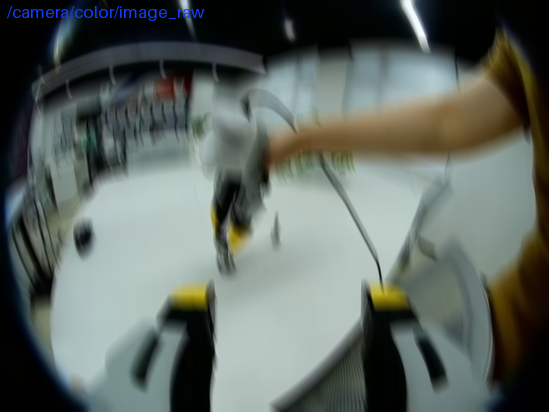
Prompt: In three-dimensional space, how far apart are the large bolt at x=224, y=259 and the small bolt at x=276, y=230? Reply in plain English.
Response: approx 5 inches

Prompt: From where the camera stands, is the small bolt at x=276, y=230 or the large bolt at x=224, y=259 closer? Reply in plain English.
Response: The large bolt is nearer the lens.

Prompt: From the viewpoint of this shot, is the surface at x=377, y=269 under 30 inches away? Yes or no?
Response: Yes

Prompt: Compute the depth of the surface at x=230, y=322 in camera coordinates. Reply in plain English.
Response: 8 inches or so.

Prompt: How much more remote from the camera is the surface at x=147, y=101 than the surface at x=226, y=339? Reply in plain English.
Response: 118 inches, approximately.

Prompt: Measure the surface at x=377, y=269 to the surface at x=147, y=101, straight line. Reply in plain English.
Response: That's roughly 222 inches.

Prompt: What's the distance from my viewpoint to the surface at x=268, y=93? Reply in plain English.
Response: 146 inches.

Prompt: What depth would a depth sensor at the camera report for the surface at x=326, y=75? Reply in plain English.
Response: The depth is 98 inches.

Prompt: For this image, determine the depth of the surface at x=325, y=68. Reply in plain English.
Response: Maybe 96 inches.

